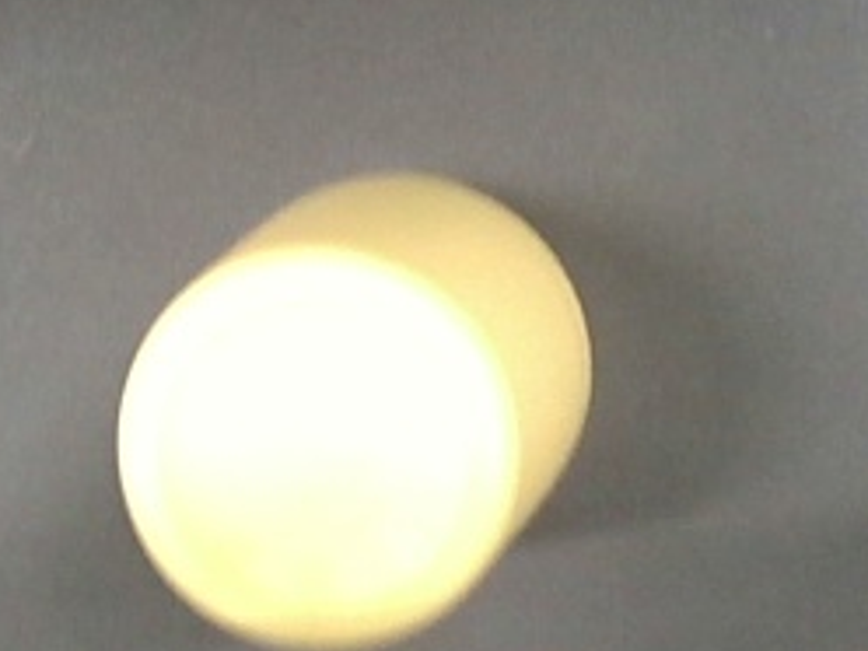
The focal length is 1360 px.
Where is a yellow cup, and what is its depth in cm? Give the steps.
Location: (362, 397)
Edges: (210, 266), (499, 555)
Size in pixels = sqrt((499 - 210)^2 + (555 - 266)^2) = 409 px
Physical size: about 5.6 cm
Distance from the camera = focal length * physical size / size in pixels = 1360 * 5.6 / 409 = 18.6 cm
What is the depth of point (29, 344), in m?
0.274
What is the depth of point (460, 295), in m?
0.183
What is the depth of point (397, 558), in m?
0.179
